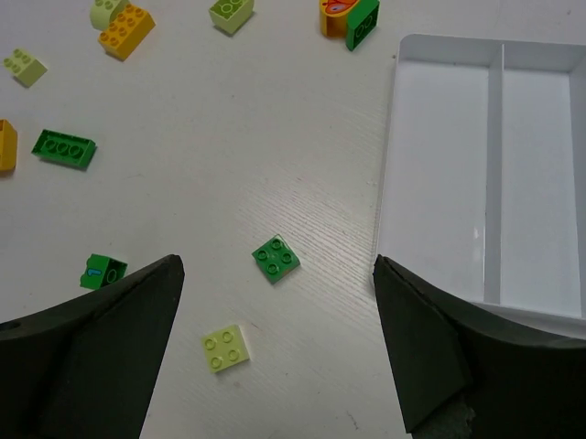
Measured point to point, the small green brick at pixel (224, 347) and the dark green brick at pixel (363, 17) are 14.3 inches apart.
